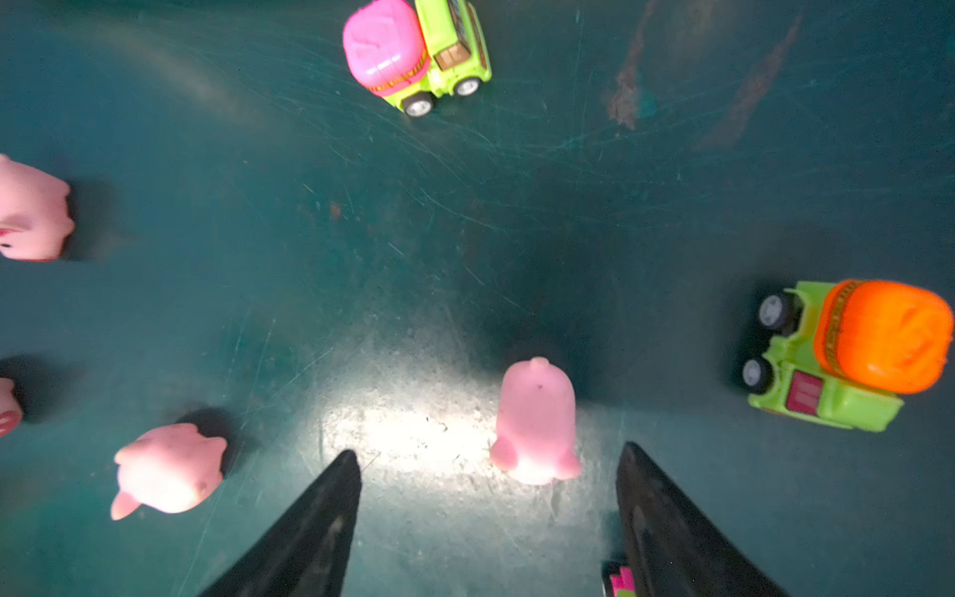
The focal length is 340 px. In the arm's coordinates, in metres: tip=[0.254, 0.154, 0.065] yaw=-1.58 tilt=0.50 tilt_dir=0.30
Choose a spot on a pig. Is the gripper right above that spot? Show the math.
Pig: pixel (537, 421)
Going straight down, the gripper lands at: (492, 411)
Gap right in the picture ≈ 0.017 m
Gap up in the picture ≈ 0.001 m
Picture right, in the arm's axes = (cos(yaw), sin(yaw)) = (cos(-1.58), sin(-1.58)) = (-0.009, -1.000)
Picture up, in the arm's axes = (-sin(yaw), cos(yaw)) = (1.000, -0.009)
Move = gap right * picture right + gap up * picture up = 0.017 * (-0.009, -1.000) + 0.001 * (1.000, -0.009) = (0.001, -0.017) m
New position = tip + move = (0.254, 0.154) + (0.001, -0.017) = (0.255, 0.137) m
Length of the move = sqrt(0.001^2 + (-0.017)^2) = 0.017 m
Lined up (within 0.02 m)? 0.017 < 0.02, so yes
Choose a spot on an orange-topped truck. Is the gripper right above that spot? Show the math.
Orange-topped truck: pixel (847, 357)
Going straight down, the gripper lands at: (492, 411)
Gap right in the picture ≈ 0.110 m
Gap up in the picture ≈ 0.026 m
Picture right, in the arm's axes = (cos(yaw), sin(yaw)) = (cos(-1.58), sin(-1.58)) = (-0.009, -1.000)
Picture up, in the arm's axes = (-sin(yaw), cos(yaw)) = (1.000, -0.009)
Move = gap right * picture right + gap up * picture up = 0.110 * (-0.009, -1.000) + 0.026 * (1.000, -0.009) = (0.025, -0.110) m
New position = tip + move = (0.254, 0.154) + (0.025, -0.110) = (0.279, 0.044) m
Length of the move = sqrt(0.025^2 + (-0.110)^2) = 0.113 m
Lined up (within 0.02 m)? 0.113 >= 0.02, so no
